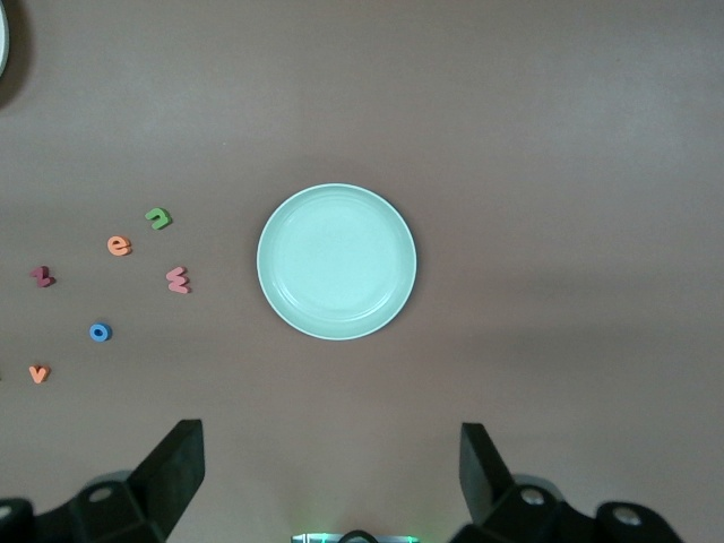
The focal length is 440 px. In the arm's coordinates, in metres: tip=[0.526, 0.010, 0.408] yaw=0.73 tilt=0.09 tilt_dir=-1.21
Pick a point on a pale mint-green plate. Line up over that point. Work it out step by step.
Pale mint-green plate: at (335, 255)
Spot straight below the gripper: (363, 257)
Gap right in the picture: about -0.036 m
Gap up in the picture: about 0.004 m
Picture right, in the arm's axes = (cos(yaw), sin(yaw)) = (cos(0.73), sin(0.73)) = (0.745, 0.667)
Picture up, in the arm's axes = (-sin(yaw), cos(yaw)) = (-0.667, 0.745)
Move = gap right * picture right + gap up * picture up = -0.036 * (0.745, 0.667) + 0.004 * (-0.667, 0.745) = (-0.029, -0.021) m
Target = tip + move = (0.526, 0.010) + (-0.029, -0.021) = (0.497, -0.011) m
Distance to move = sqrt((-0.029)^2 + (-0.021)^2) = 0.036 m
Lined up before moving (within 0.02 m)? 0.036 >= 0.02, so no
